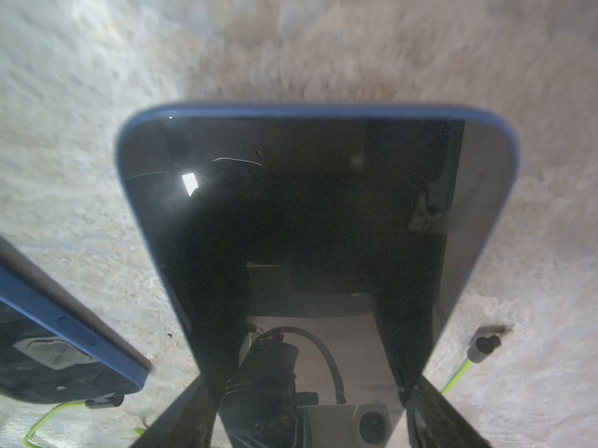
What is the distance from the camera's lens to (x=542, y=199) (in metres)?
0.07

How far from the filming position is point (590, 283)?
9.1 cm

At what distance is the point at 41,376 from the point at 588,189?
0.22 meters

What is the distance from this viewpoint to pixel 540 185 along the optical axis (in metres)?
0.07

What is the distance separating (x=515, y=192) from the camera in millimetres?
67

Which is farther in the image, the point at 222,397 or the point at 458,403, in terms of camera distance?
the point at 458,403

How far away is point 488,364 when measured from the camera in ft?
0.43

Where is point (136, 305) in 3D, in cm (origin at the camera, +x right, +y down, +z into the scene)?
(-6.2, 3.0, 9.9)

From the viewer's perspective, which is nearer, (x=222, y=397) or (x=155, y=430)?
(x=155, y=430)

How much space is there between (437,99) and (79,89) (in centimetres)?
7.5

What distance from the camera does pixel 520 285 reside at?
3.59 inches

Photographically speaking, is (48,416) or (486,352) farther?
(48,416)

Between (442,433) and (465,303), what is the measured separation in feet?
0.17

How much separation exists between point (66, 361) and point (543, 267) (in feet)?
0.63

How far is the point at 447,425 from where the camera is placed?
6.2cm

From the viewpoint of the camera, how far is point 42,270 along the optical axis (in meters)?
0.09

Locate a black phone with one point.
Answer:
[311,214]

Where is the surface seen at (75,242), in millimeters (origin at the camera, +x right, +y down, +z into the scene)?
(-68, 5, 80)
